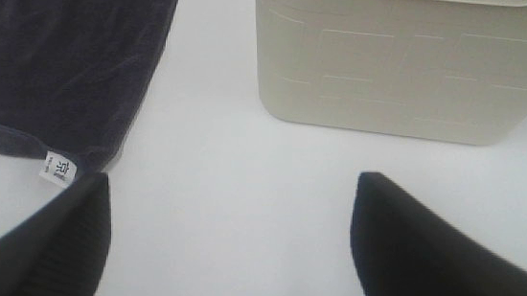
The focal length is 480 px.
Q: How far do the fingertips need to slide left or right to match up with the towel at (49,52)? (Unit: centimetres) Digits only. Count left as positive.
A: +16.5
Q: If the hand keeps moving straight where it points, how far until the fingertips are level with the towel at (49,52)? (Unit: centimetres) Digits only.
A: 33.9
